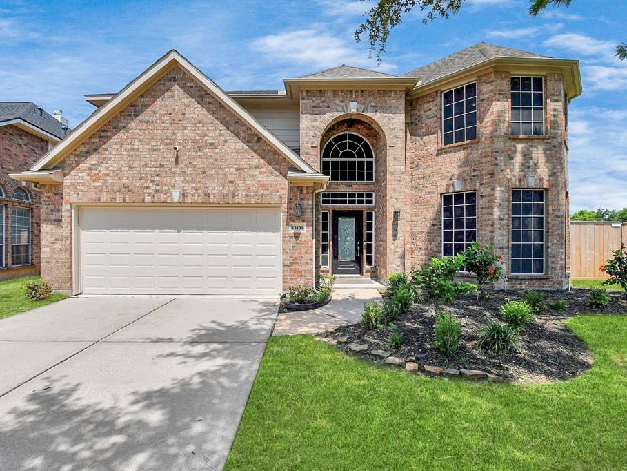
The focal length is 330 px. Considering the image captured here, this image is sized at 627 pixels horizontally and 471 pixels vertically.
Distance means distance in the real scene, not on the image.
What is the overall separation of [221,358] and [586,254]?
46.3ft

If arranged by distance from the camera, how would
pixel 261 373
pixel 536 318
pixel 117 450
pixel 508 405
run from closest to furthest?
1. pixel 117 450
2. pixel 508 405
3. pixel 261 373
4. pixel 536 318

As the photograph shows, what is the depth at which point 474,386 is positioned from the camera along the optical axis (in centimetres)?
391

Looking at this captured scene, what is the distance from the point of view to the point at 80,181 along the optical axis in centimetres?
854

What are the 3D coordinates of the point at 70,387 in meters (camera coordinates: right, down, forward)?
(-2.87, 1.80, 3.83)

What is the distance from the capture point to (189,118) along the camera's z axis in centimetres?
856

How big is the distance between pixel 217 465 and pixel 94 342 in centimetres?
400

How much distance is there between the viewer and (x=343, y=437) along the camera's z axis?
293 centimetres

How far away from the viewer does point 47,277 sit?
341 inches

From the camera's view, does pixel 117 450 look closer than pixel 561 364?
Yes

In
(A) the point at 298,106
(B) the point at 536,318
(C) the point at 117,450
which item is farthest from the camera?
(A) the point at 298,106

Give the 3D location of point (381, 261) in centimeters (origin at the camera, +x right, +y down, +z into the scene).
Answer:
(243, 92, 1182)

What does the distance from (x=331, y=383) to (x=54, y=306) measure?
24.5 feet

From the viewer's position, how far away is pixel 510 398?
3.64 m

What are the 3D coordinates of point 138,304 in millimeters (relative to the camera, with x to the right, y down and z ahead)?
(-4275, 1695, 7960)

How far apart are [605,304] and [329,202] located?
823 cm

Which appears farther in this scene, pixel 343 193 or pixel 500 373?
pixel 343 193

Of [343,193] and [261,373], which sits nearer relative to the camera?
[261,373]

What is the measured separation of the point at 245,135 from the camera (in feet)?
28.3

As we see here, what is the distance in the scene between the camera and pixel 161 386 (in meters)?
3.86

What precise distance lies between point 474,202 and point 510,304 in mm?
5478

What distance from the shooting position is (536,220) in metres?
10.2

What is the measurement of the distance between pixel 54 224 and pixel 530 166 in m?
13.6
